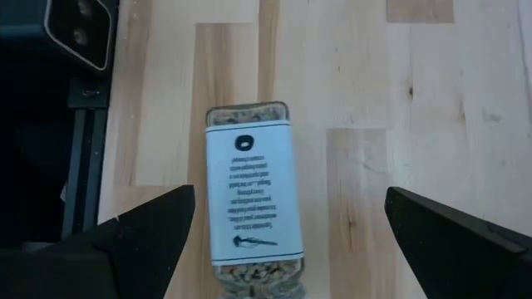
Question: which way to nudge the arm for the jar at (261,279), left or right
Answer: left

